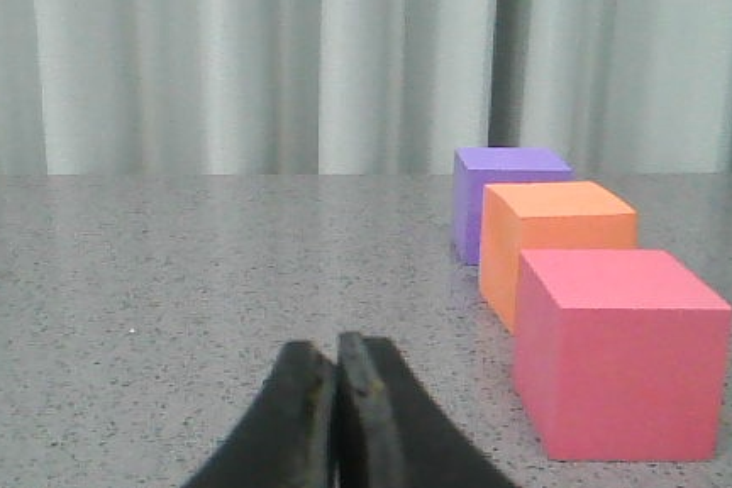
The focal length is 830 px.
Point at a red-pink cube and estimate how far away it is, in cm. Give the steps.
Position in the image: (624, 336)
Endpoints: (515, 354), (727, 354)
Span in pixels = 727 - 515 = 212 px
True span ~ 8.0 cm
Depth = focal length * true span / span in pixels = 830 * 8.0 / 212 = 31.3 cm
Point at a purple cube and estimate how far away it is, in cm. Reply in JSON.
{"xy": [476, 165], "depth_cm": 49.0}
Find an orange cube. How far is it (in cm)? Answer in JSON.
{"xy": [526, 216], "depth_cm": 38.8}
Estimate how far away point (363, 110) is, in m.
0.711
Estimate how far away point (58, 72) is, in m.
0.682
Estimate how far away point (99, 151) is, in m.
0.717
